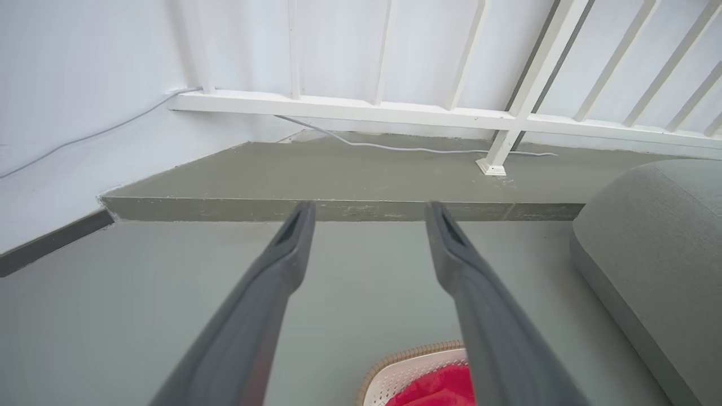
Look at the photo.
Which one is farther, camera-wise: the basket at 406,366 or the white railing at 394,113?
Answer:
My answer is the white railing.
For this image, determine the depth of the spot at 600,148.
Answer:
108.8 cm, roughly.
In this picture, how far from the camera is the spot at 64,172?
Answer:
It's 51.3 cm away.
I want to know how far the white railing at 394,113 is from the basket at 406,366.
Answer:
52.5 cm
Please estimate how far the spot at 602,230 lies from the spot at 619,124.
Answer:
Around 45.6 cm, point to point.
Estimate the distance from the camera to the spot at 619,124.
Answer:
Maybe 79.5 cm.
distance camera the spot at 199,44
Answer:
Estimated at 54.4 cm.
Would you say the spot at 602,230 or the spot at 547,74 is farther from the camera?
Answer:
The spot at 547,74 is further away.
